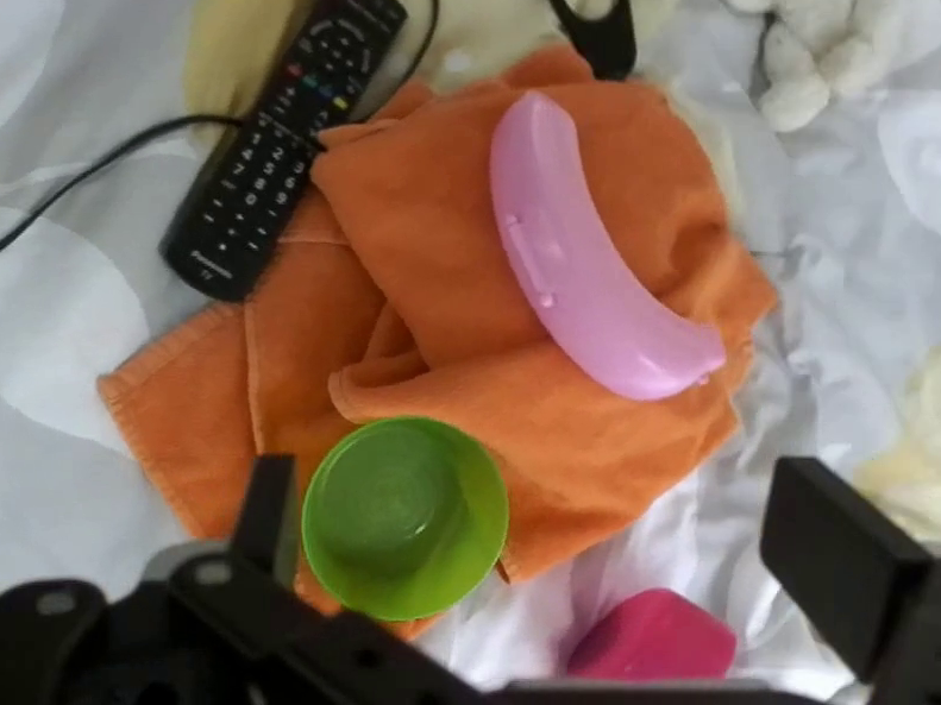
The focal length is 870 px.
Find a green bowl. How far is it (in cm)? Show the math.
Pixel: (406, 517)
Edges: (328, 594), (480, 442)
Size in the image = sqrt((480 - 328)^2 + (594 - 442)^2) = 215 px
Real size ≈ 12.5 cm
Depth = focal length * real size / size in the image = 870 * 12.5 / 215 = 50.6 cm
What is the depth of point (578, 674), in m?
0.563
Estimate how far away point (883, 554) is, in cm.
12.5
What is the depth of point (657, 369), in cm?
45.3
